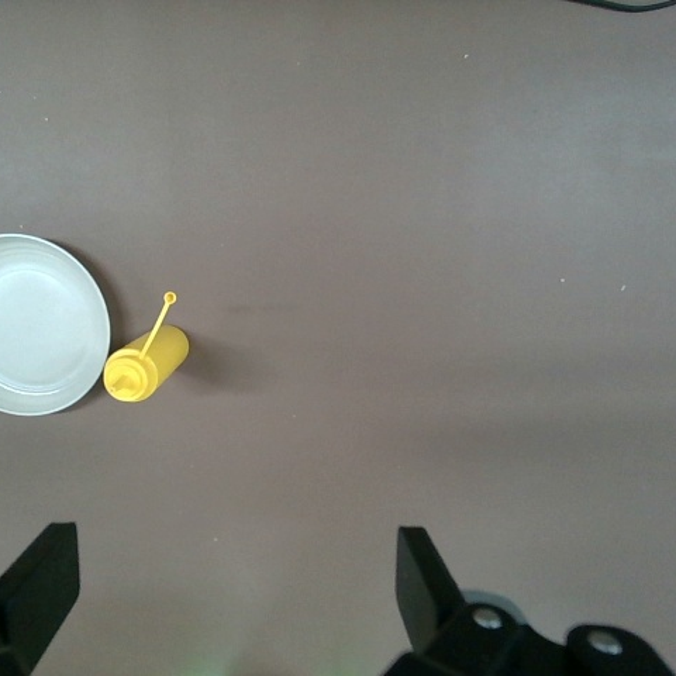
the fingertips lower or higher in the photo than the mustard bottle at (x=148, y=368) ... lower
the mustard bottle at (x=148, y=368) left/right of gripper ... left
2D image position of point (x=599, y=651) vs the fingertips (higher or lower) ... lower
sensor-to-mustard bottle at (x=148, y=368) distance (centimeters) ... 46
